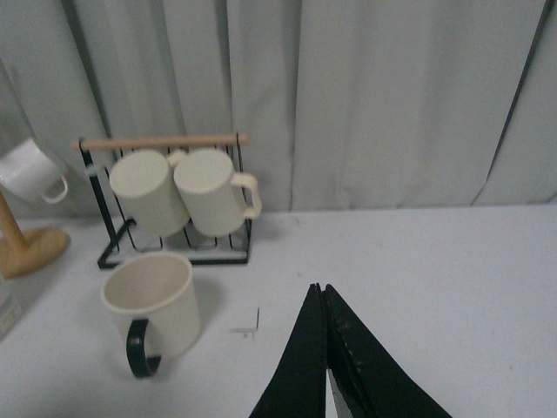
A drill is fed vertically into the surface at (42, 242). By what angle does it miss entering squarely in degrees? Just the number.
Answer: 1
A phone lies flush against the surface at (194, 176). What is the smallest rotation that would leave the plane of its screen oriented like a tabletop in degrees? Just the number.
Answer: 28
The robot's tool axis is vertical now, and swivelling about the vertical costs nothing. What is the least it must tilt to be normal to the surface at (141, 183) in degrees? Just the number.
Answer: 32
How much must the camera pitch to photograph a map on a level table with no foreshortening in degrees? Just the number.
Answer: 59
